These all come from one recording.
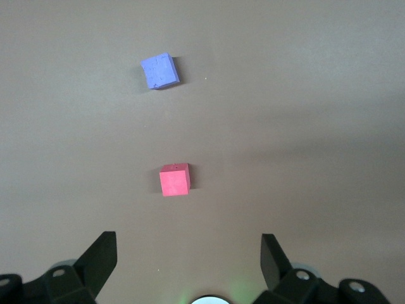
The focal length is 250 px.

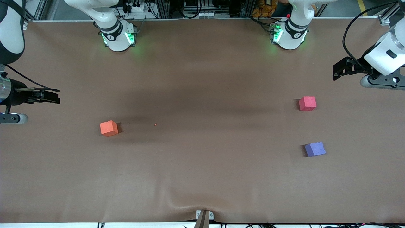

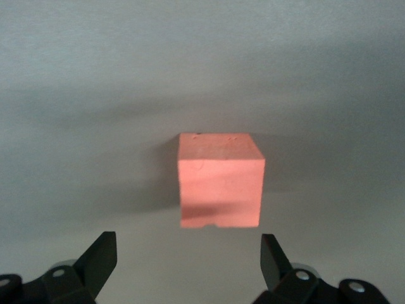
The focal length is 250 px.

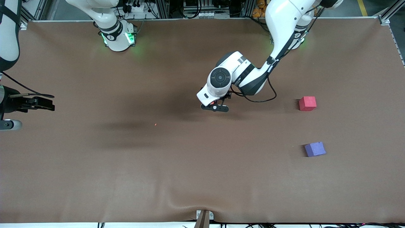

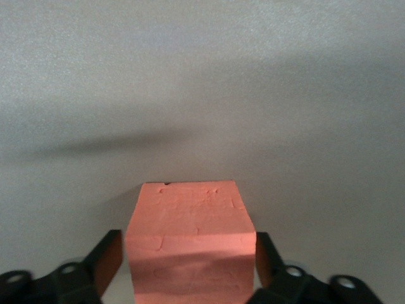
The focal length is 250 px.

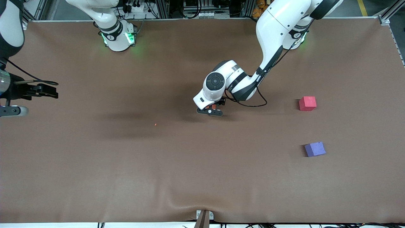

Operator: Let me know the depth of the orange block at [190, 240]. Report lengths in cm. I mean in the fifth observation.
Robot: 11.1 cm
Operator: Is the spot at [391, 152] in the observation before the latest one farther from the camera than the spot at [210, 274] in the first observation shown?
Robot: no
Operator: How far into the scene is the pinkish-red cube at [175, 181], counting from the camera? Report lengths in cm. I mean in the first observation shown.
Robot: 56.3 cm
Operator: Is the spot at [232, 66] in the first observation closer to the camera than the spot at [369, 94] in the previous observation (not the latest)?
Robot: no
